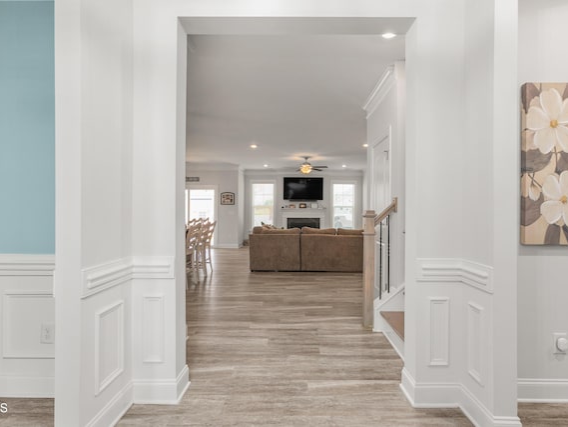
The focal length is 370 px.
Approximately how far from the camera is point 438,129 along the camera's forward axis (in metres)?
2.36

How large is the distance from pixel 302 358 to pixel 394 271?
1606 millimetres

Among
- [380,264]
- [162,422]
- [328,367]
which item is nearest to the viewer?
[162,422]

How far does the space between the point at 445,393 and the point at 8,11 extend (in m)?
3.78

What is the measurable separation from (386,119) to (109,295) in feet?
11.9

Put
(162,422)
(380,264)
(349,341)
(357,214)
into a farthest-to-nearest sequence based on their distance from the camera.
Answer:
(357,214) > (380,264) > (349,341) > (162,422)

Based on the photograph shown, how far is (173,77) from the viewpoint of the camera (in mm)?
2394

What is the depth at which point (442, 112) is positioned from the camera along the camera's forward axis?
7.73 ft

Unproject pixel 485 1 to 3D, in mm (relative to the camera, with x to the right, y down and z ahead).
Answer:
(1125, -1180, 2056)

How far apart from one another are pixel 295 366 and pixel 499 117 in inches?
88.7

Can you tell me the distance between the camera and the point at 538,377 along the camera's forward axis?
2370 millimetres

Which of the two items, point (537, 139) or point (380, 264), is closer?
point (537, 139)

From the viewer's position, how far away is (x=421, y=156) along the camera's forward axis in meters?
2.36

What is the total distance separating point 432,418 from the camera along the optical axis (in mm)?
2196

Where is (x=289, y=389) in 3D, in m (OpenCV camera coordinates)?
(0.04, 1.21, 2.57)

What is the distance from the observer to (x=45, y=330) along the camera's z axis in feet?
8.30

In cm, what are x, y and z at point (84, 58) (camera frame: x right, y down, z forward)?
(-97, -75, 185)

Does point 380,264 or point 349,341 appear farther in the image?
point 380,264

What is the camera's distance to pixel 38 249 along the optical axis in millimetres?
2534

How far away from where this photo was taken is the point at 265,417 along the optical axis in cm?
221

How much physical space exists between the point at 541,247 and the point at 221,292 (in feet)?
14.5

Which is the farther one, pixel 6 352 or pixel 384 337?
pixel 384 337

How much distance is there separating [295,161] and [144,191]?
9.25 meters
